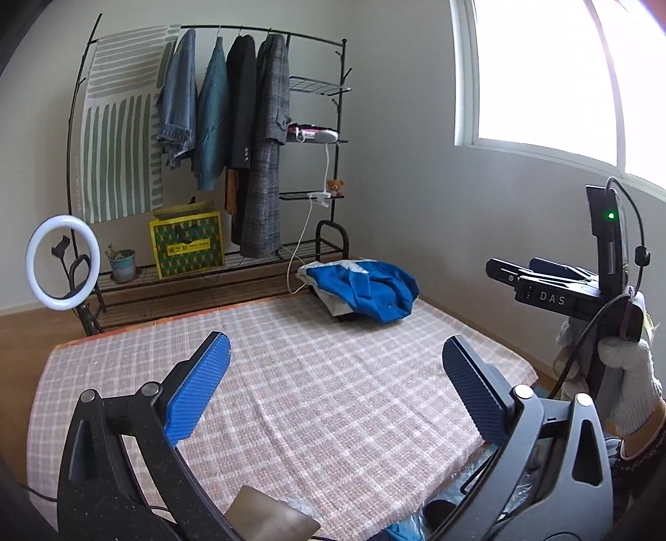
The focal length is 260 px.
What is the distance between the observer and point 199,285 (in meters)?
1.25

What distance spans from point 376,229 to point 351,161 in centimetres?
54.2

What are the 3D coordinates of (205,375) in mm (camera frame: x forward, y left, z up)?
(86, 51, -45)

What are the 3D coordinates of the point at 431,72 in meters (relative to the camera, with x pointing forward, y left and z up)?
(1.030, -0.523, 1.030)

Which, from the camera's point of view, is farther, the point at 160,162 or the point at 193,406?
the point at 160,162

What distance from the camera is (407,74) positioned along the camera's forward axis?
1.16 meters

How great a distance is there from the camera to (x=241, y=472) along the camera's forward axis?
0.803 feet

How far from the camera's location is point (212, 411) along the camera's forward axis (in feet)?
1.10

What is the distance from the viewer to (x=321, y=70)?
1.35 m

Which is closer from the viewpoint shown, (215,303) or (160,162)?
(160,162)

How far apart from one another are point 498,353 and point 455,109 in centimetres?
109.2

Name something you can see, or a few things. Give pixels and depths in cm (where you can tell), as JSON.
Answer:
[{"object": "pink checked cloth", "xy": [325, 375], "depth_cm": 44.9}, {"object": "black clothes rack", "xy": [343, 69], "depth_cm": 109.6}, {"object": "ring light", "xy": [63, 262]}, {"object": "yellow box", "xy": [187, 244], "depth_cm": 95.3}]

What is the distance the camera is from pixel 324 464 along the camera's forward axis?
0.896ft

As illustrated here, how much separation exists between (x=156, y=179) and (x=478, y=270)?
147.9 cm

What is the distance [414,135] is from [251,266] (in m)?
1.10

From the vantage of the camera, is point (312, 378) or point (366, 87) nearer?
point (312, 378)

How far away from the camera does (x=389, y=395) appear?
1.331ft

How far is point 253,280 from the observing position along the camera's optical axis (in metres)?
1.43
